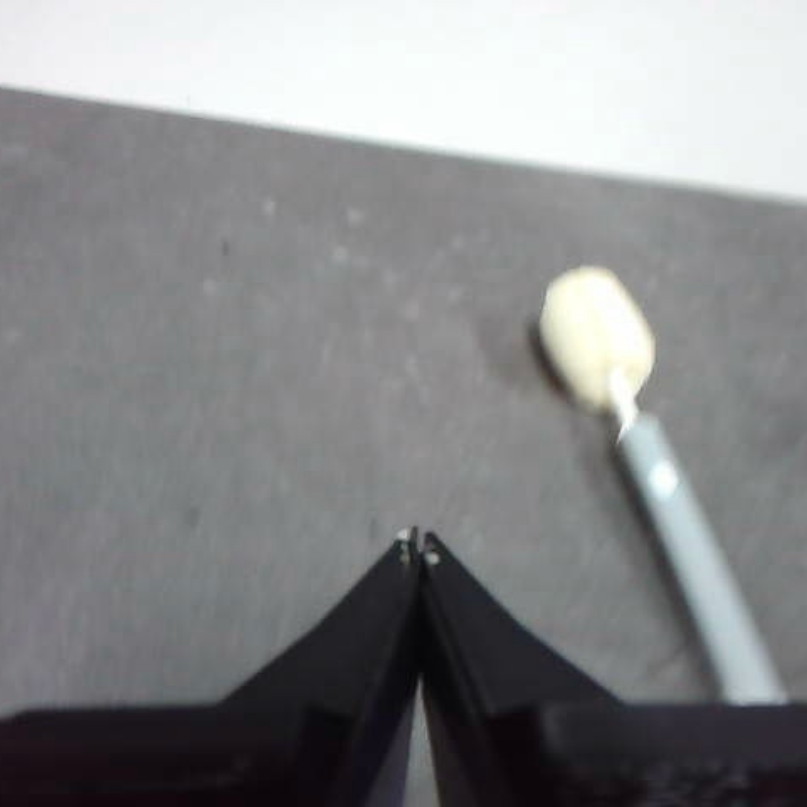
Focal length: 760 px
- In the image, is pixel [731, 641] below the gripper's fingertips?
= Yes
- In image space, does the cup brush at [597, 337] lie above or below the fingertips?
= Above
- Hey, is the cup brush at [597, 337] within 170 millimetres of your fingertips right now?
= No
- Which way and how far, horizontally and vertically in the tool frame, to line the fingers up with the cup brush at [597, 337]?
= 95 millimetres right; 36 millimetres down
